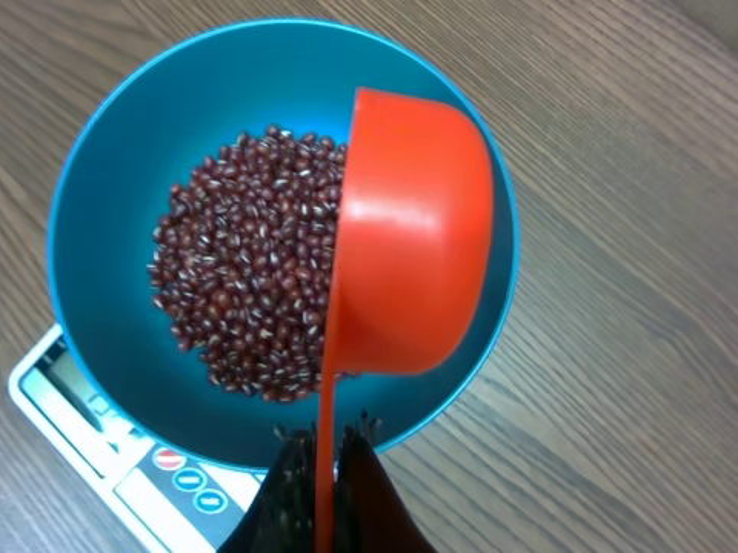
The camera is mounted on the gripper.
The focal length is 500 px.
**Question:** Estimate how far from the lens the point at (666,115) is.
**Answer:** ~31 cm

**Question:** How far away does the point at (435,389) sit from the point where this was shot?
**Answer:** ~18 cm

**Question:** Verify: the point at (266,183) has smaller depth from the camera than the point at (343,347).
**Answer:** No

**Question:** distance camera the point at (575,495)
**Answer:** ~26 cm

**Question:** Depth of the point at (274,134) from the viewer?
**Answer:** ~24 cm

